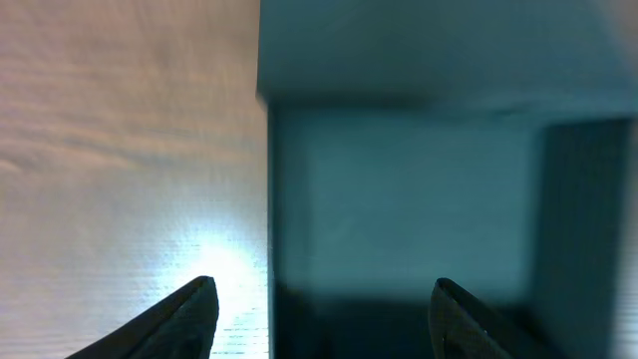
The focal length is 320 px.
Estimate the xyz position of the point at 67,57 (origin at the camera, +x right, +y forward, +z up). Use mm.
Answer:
(-164, 207, 79)

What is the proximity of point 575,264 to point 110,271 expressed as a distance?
0.313 meters

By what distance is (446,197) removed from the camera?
0.246 meters

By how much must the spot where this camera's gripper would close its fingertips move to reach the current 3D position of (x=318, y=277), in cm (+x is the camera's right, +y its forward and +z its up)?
(-0.1, 14.5, -3.9)

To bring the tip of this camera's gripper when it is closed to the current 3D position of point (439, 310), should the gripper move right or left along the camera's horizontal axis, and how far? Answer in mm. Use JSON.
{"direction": "right", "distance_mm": 33}

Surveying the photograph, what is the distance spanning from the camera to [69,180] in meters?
0.214

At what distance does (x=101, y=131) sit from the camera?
0.213m

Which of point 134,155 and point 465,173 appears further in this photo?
point 465,173

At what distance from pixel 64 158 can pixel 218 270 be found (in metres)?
0.127

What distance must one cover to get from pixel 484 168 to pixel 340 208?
116 mm

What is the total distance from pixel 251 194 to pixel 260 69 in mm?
86

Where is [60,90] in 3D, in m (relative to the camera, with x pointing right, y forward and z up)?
(-0.170, 0.208, 0.058)

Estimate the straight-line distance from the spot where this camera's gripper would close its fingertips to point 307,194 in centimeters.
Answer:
14.0

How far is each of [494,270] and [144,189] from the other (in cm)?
27.0

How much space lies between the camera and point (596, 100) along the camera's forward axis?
0.175m

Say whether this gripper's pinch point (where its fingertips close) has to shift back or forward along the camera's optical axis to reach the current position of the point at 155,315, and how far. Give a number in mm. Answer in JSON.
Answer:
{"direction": "back", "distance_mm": 27}

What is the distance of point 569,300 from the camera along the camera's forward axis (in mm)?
211

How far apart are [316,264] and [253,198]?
6.7 cm

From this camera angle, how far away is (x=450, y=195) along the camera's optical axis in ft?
0.806

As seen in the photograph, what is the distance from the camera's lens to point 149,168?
219 mm

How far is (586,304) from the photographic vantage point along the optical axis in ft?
0.654

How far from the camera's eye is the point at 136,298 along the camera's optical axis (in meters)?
0.227

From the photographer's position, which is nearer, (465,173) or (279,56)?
(279,56)

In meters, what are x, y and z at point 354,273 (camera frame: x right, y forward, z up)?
(0.025, 0.243, -0.070)
